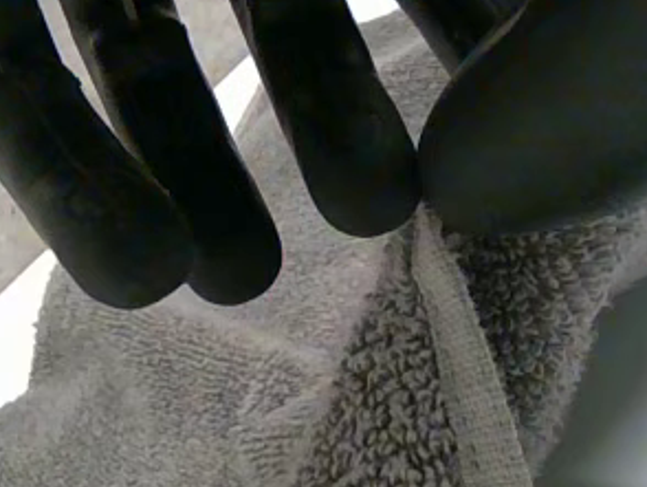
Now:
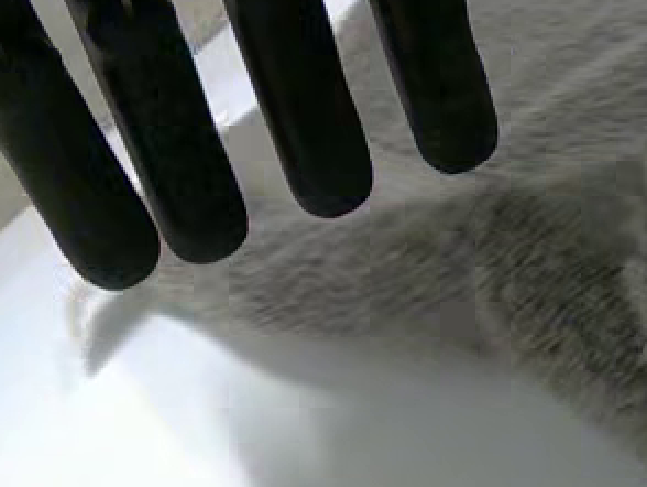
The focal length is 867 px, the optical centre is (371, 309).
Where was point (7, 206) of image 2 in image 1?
out of view
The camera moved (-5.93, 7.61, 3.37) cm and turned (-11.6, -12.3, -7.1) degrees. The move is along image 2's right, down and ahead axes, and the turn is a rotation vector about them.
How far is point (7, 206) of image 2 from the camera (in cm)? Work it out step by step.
Same point in image 1: out of view, so can't triangulate
Estimated depth ≈ 63.6 cm
